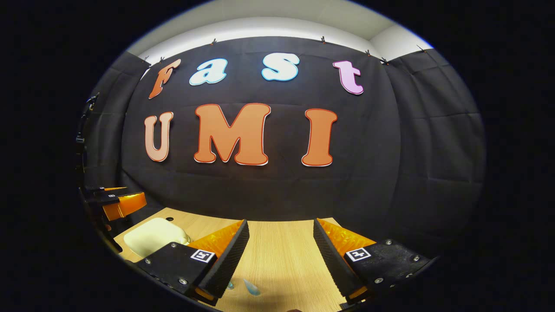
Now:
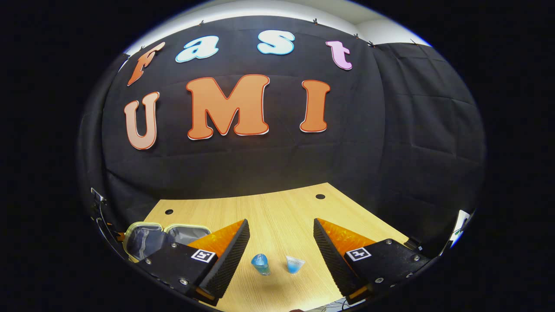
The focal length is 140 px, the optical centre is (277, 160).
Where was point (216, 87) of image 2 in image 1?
[220, 114]
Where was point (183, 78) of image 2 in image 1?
[194, 102]
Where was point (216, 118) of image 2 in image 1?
[219, 145]
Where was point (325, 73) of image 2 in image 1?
[332, 99]
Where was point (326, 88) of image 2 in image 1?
[332, 117]
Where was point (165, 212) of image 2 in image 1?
[166, 218]
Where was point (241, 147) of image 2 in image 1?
[241, 176]
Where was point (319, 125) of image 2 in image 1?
[323, 159]
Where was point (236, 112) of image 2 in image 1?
[238, 141]
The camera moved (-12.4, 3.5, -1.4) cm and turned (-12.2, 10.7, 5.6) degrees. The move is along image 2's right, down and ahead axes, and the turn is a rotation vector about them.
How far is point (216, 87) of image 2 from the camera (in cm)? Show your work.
In image 1: (220, 114)
Lens distortion: too large to triangulate
Estimated depth: about 47.4 cm
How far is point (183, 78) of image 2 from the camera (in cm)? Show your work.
In image 1: (194, 102)
Lens distortion: too large to triangulate
Estimated depth: about 41.5 cm
